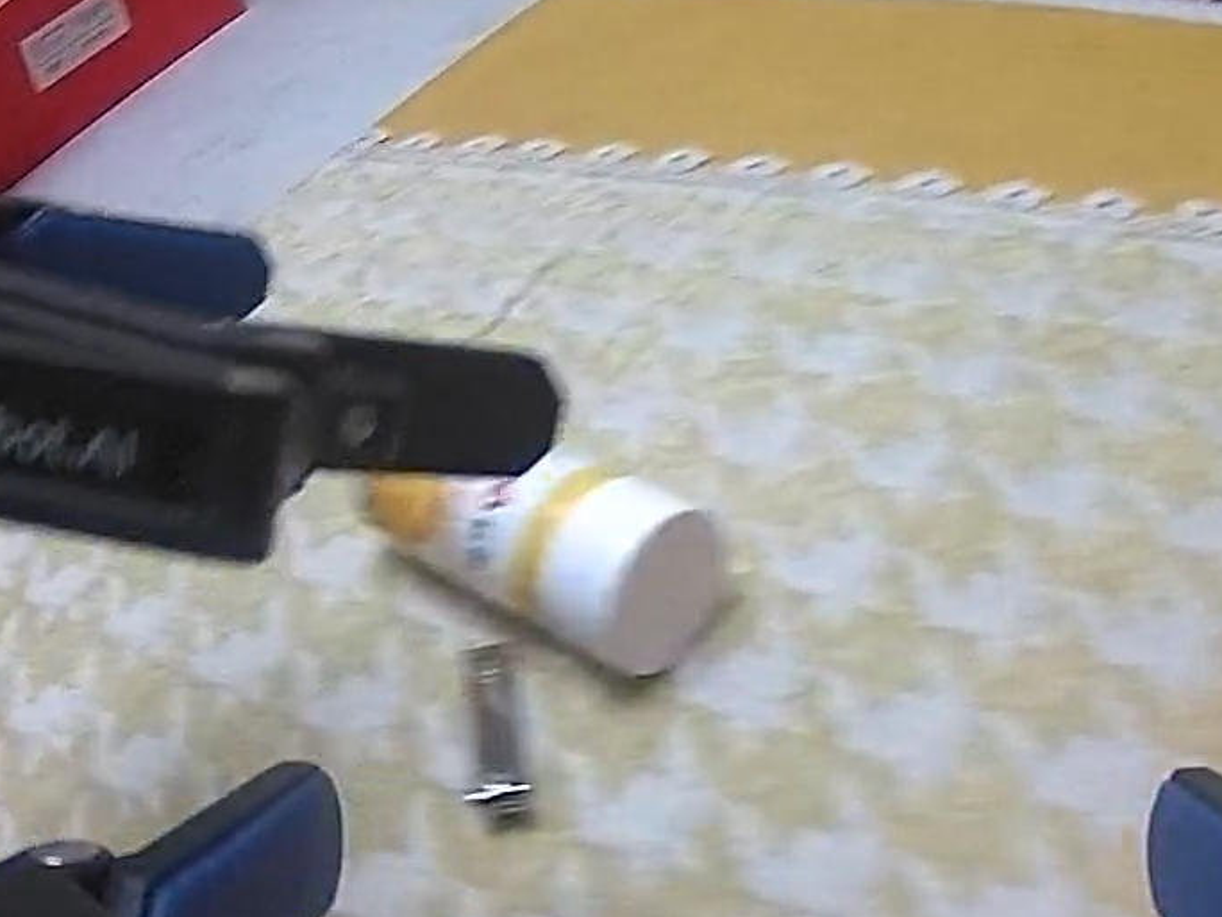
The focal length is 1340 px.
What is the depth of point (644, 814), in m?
0.307
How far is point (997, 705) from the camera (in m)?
0.314
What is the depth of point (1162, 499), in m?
0.355
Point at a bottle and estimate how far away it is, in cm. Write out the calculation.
Position in the image: (565, 546)
Edge pixels: (508, 611), (588, 464)
Apparent span = √((588 - 508)² + (611 - 464)²) = 167 px
Actual span ≈ 4.2 cm
Depth = focal length · actual span / apparent span = 1340 · 4.2 / 167 = 33.7 cm
